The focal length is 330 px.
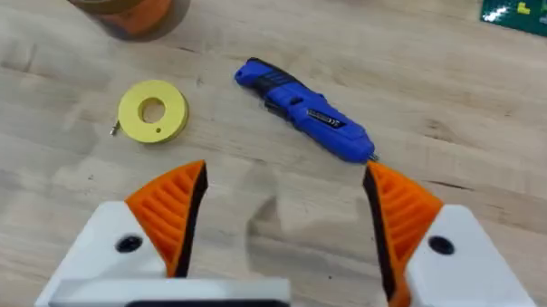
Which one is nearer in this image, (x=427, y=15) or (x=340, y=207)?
(x=340, y=207)

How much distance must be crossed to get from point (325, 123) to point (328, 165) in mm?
63

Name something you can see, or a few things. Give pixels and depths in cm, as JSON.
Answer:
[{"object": "tiny screw", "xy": [115, 129], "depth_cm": 45.6}, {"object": "blue screwdriver", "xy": [304, 111], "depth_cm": 41.8}]

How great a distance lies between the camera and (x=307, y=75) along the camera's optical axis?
471 mm

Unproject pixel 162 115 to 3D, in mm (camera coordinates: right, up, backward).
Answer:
(-153, 53, -457)

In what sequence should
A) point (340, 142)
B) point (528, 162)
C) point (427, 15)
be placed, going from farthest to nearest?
1. point (427, 15)
2. point (528, 162)
3. point (340, 142)

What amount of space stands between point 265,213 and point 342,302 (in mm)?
145

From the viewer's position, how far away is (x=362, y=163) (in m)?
0.45

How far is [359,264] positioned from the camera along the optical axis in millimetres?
420

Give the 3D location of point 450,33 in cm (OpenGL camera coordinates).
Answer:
(26.1, 17.6, -48.3)

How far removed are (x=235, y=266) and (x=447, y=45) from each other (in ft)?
1.42

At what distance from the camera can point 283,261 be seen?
0.42 meters

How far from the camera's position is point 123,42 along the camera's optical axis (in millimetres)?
482

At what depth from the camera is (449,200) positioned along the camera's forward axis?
437mm

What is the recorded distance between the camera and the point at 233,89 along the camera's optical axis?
0.47 meters

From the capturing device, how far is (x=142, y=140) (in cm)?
43.8

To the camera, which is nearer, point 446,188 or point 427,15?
point 446,188

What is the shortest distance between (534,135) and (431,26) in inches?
8.23
